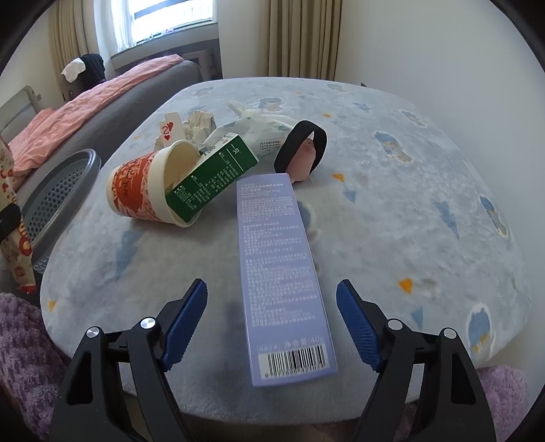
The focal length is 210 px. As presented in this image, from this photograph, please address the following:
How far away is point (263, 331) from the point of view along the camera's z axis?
97 millimetres

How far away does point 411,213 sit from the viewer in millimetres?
187

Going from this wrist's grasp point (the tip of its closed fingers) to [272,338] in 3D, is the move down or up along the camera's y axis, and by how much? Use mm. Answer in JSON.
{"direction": "down", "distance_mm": 19}

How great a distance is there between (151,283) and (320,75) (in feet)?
6.586

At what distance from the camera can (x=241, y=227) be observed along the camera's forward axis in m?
0.137

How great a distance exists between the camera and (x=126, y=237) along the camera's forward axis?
0.552 feet

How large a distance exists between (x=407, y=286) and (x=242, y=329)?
0.133m

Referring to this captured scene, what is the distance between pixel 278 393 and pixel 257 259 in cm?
8.9

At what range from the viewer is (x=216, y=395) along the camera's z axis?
98 mm

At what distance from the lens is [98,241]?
16.4 centimetres

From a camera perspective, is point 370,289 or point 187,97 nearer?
point 370,289

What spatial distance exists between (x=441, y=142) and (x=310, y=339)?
46.1 cm

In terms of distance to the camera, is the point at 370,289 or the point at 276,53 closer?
the point at 370,289

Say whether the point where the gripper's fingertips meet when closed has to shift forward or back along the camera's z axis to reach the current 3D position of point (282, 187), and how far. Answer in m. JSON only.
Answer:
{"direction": "forward", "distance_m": 0.030}

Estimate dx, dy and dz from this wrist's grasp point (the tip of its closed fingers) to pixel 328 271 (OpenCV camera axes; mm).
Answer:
(41, -3, 24)

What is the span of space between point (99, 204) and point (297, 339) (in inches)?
10.49

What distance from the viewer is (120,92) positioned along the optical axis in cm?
47.1

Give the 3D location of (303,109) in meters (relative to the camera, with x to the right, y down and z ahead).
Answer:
(0.055, -0.211, 0.331)

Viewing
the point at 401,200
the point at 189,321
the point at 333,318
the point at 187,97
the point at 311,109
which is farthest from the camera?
the point at 187,97

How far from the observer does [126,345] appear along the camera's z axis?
0.058 metres

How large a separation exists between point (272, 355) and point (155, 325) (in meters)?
0.057

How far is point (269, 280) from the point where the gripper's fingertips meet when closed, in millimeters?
17

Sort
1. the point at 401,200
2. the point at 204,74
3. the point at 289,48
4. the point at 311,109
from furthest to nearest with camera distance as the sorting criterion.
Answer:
the point at 204,74 → the point at 289,48 → the point at 311,109 → the point at 401,200

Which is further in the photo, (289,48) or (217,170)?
(289,48)

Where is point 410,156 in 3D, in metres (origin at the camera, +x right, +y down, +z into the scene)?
(0.210, -0.109, 0.256)

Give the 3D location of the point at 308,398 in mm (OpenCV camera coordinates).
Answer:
(22, 108, 98)

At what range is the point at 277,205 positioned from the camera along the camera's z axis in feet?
0.486
